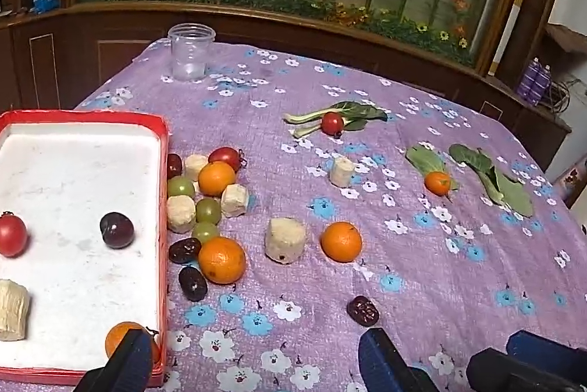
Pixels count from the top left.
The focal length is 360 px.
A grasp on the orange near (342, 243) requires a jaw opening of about 1.4in.
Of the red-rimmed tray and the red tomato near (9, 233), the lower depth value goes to the red tomato.
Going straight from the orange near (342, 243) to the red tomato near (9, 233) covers 10.7in.
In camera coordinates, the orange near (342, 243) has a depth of 11.8in.
